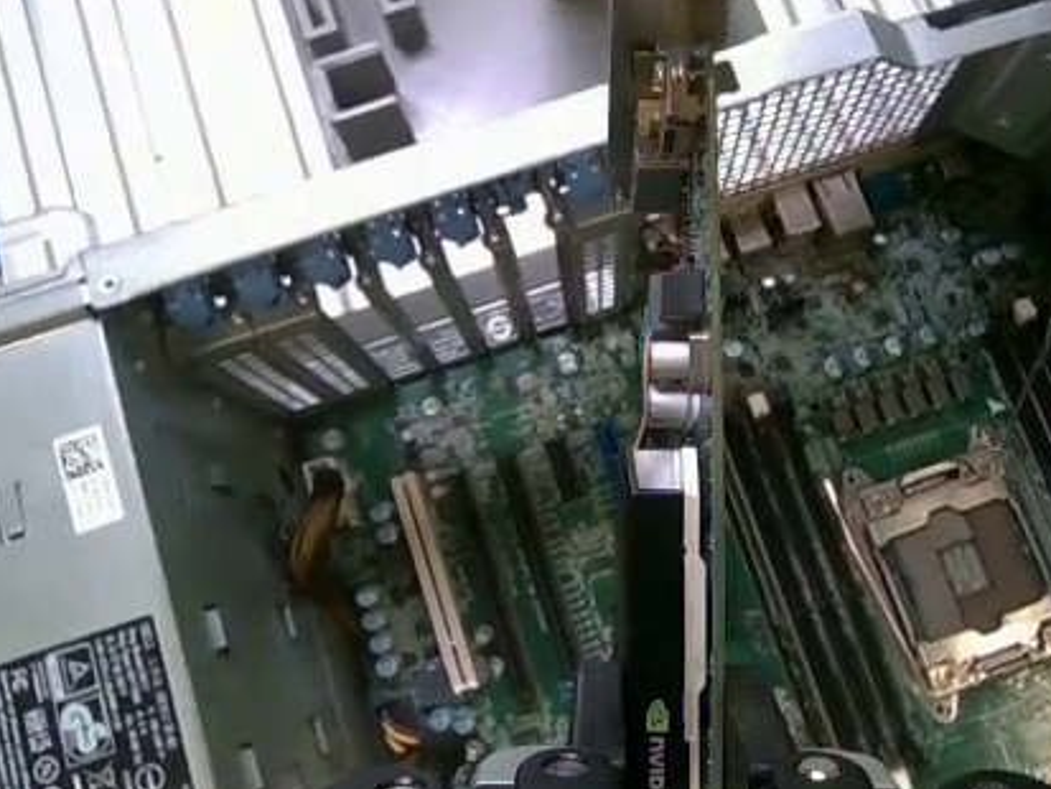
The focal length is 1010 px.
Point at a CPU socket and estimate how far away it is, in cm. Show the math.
Pixel: (958, 568)
Edge pixels: (922, 468), (1004, 674)
Size in pixels = √((1004 - 922)² + (674 - 468)²) = 222 px
True size ≈ 8.4 cm
Distance from the camera = focal length × true size / size in pixels = 1010 × 8.4 / 222 = 38.2 cm
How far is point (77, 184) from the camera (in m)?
0.45
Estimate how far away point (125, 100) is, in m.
0.46
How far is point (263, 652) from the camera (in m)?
0.30
